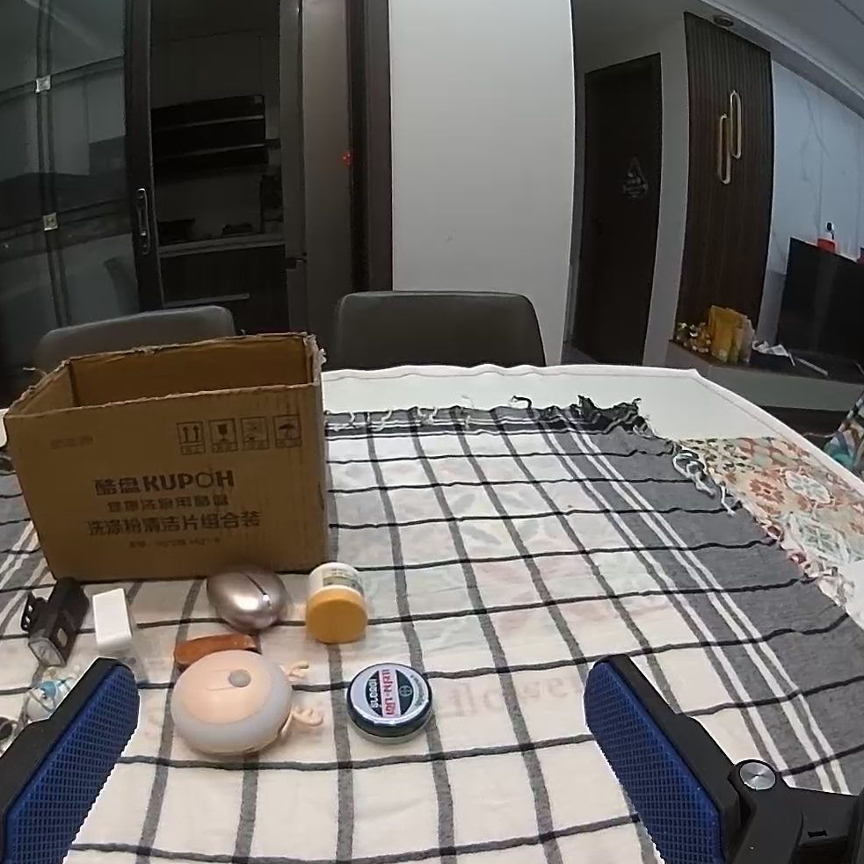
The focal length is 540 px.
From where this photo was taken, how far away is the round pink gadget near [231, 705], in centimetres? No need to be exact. 27 cm
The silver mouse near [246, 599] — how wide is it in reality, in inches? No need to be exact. 2 in
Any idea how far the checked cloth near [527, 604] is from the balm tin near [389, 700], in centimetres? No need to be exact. 14 cm
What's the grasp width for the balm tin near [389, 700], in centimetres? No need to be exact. 5 cm
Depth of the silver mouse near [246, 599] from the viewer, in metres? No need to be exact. 0.35 m
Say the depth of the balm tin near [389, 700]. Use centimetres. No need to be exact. 29 cm
